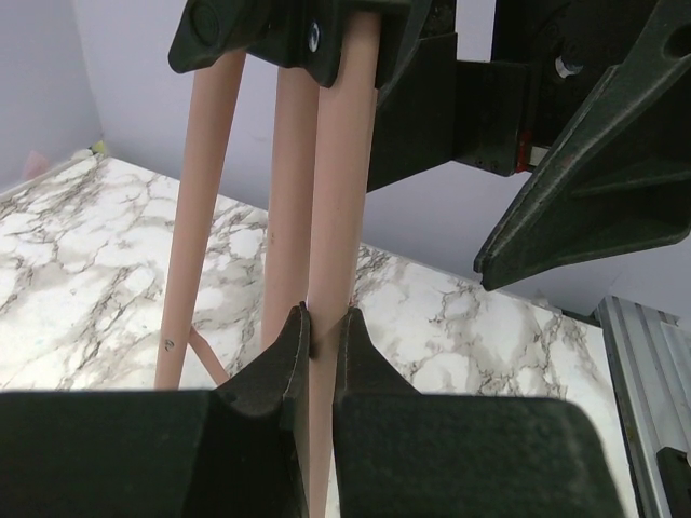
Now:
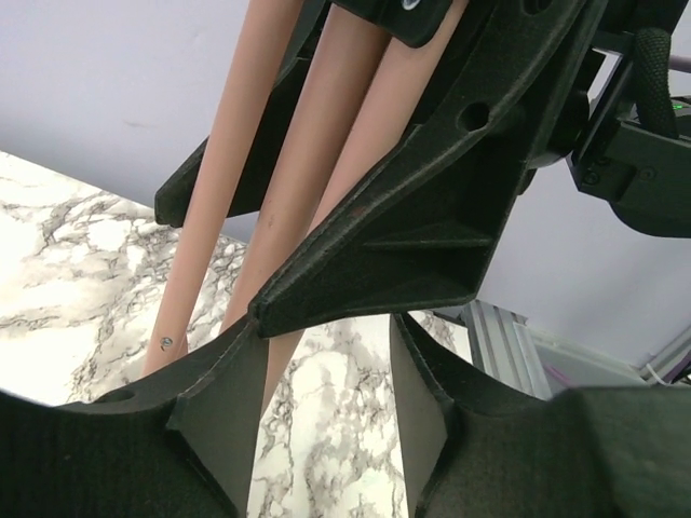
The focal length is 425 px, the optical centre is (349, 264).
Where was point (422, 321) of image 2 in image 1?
[550, 321]
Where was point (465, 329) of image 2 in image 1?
[600, 330]
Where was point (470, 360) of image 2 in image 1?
[606, 364]
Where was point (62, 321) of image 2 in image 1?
[213, 323]
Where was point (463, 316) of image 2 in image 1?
[598, 315]
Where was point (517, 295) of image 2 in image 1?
[666, 291]
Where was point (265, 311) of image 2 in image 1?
moved
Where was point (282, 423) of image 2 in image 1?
hidden
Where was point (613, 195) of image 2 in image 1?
moved
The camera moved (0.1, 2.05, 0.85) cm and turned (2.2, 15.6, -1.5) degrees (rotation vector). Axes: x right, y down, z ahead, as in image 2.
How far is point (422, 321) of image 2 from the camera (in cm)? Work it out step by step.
Same point in image 1: (550, 321)
Lens distortion: small
With the camera's turn undone = (550, 321) rotated by (-2.2, -15.6, 1.5) degrees = (421, 336)
Parallax in y = 336 - 321 = 15 px
Pixels from centre = 336 - 264 = 72 px
Depth = (focal length × move down - pixels from centre × move ahead) / parallax = (425 × 2.05 - 72 × 0.85) / 15 = (871.25 - 61.2) / 15 = 810.05 / 15 = 54.0 cm
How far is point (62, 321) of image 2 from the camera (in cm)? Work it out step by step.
Same point in image 1: (213, 323)
Lens distortion: small
With the camera's turn undone = (213, 323) rotated by (-2.2, -15.6, 1.5) degrees = (66, 344)
Parallax in y = 344 - 321 = 23 px
Pixels from centre = 344 - 264 = 80 px
Depth = (focal length × move down - pixels from centre × move ahead) / parallax = (425 × 2.05 - 80 × 0.85) / 23 = (871.25 - 68) / 23 = 803.25 / 23 = 34.9 cm
